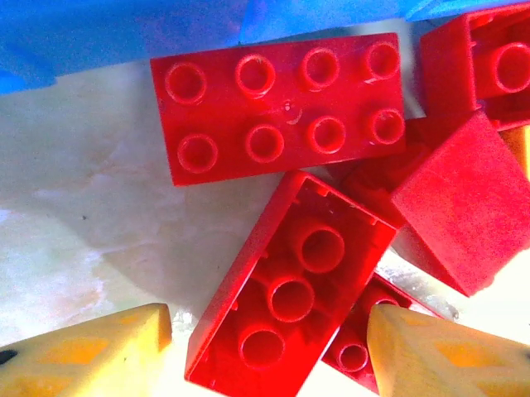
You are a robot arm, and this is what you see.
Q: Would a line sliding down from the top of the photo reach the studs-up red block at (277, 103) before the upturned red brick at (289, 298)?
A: yes
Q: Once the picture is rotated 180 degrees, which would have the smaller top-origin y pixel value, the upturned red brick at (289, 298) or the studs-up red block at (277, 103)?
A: the upturned red brick
